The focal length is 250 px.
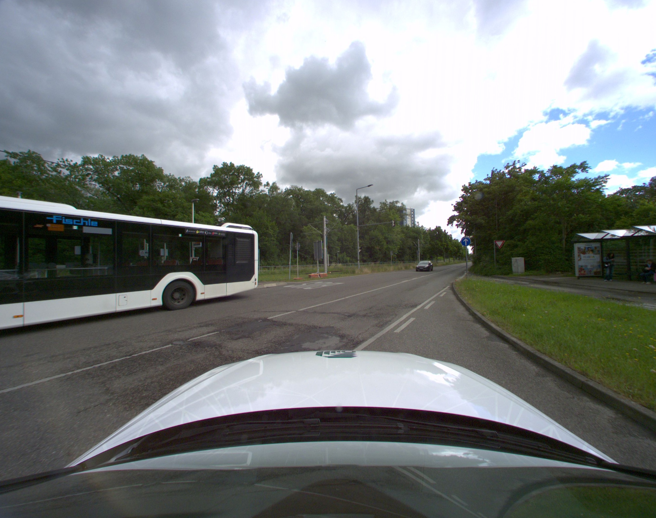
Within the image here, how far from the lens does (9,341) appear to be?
5.05m

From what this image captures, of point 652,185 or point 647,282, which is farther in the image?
point 652,185

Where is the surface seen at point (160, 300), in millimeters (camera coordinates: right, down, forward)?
(-5289, 1301, 7551)

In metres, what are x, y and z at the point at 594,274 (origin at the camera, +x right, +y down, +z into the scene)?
(15.87, 0.99, 14.86)

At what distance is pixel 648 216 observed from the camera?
1334 centimetres

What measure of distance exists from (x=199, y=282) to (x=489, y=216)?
34.0m

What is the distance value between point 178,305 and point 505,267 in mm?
25361

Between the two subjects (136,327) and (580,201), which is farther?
(580,201)

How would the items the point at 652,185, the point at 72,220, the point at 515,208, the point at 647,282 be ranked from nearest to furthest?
the point at 72,220, the point at 647,282, the point at 652,185, the point at 515,208

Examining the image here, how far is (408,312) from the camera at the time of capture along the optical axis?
7.15m

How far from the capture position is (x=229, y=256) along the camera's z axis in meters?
9.62

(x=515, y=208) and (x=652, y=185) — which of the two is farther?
(x=515, y=208)

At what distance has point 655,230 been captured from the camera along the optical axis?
12262 mm

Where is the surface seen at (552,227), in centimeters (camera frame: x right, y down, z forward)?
(1888, -258, 2111)

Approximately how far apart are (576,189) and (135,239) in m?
26.6

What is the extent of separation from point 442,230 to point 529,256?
4710 cm

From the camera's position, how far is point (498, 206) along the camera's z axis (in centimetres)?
2838

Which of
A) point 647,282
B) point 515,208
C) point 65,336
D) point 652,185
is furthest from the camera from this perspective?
point 515,208

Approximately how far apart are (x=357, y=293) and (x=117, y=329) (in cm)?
861

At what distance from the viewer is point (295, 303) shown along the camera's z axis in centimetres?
917

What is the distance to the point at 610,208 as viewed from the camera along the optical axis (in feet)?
62.0

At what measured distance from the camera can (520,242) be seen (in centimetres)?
2249

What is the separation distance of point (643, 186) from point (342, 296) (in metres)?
23.9
